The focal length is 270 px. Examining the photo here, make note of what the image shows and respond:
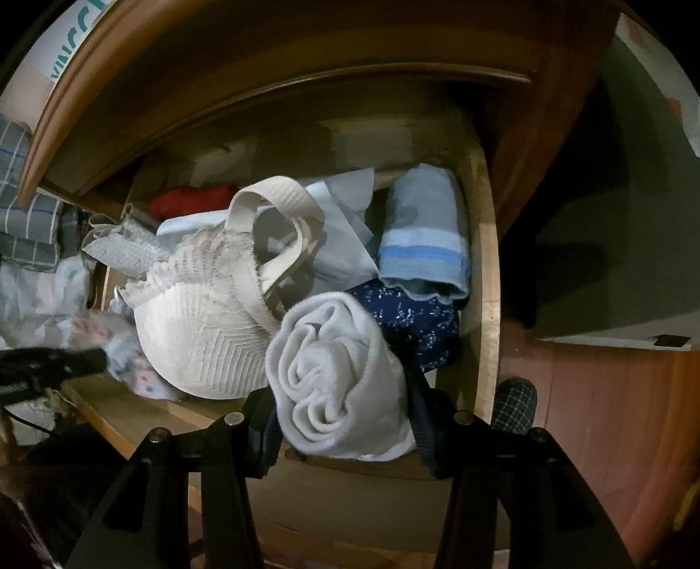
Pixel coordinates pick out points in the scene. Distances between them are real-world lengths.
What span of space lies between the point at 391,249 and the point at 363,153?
127mm

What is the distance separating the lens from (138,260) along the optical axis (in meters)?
0.183

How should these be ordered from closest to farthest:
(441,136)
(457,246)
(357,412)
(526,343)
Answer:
(357,412) < (457,246) < (441,136) < (526,343)

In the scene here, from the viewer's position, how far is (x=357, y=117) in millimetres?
222

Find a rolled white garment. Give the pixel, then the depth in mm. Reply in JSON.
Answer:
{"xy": [333, 377], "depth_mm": 83}

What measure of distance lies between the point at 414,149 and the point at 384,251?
126mm

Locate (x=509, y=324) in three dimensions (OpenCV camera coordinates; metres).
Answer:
(0.273, 0.048, 0.401)

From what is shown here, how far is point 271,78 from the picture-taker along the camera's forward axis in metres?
0.081

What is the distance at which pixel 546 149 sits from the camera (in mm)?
90

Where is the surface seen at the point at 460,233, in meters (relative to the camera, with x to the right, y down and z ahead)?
(0.066, -0.037, 0.147)

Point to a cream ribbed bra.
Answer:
(201, 333)

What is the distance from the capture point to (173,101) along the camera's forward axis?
8.4 centimetres

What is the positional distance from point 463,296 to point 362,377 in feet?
0.314

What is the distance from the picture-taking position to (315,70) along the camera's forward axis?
78 mm

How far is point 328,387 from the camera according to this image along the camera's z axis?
0.082 m

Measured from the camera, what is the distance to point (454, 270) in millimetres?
143

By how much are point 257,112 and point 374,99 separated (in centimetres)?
11.6

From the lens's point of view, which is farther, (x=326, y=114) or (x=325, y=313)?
(x=326, y=114)

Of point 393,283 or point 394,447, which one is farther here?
point 393,283
